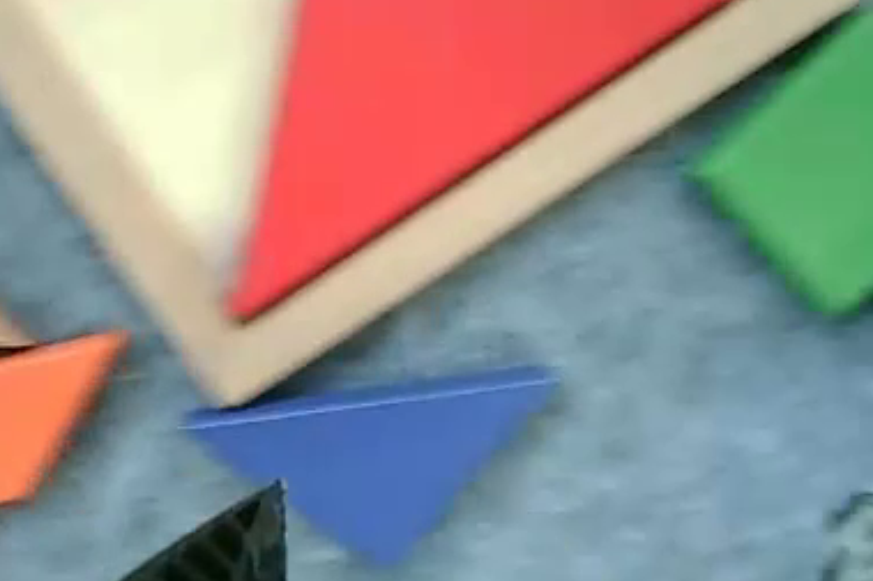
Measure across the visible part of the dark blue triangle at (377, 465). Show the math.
Real size: about 3.2 cm
Endpoints: (367, 388), (391, 562)
Apparent size = sqrt((391 - 367)^2 + (562 - 388)^2) = 176 px
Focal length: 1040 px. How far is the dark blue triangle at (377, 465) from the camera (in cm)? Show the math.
Distance from the camera = focal length * real size / apparent size = 1040 * 3.2 / 176 = 18.9 cm
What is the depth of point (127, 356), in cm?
18.9
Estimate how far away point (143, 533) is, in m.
0.20
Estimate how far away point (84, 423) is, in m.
0.19
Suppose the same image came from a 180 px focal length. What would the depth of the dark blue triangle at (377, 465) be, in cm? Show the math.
Distance from the camera = focal length * real size / apparent size = 180 * 3.2 / 176 = 3.3 cm
